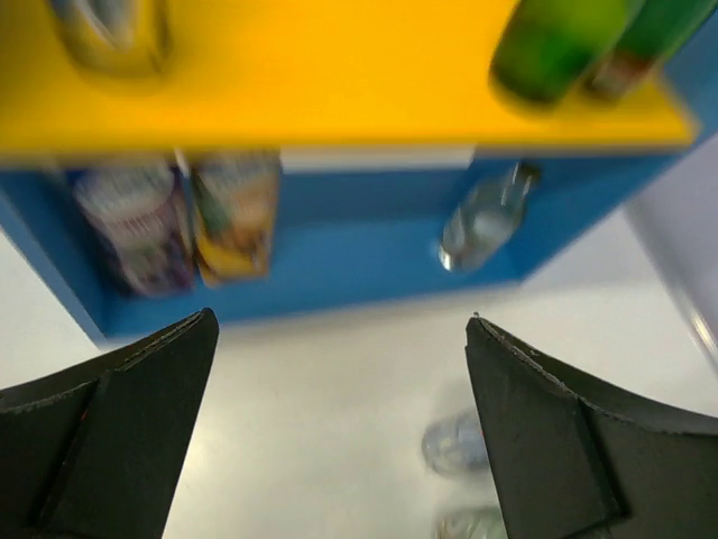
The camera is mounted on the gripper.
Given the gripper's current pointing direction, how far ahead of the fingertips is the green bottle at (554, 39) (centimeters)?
20.4 centimeters
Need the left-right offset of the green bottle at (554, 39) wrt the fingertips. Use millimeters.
126 millimeters right
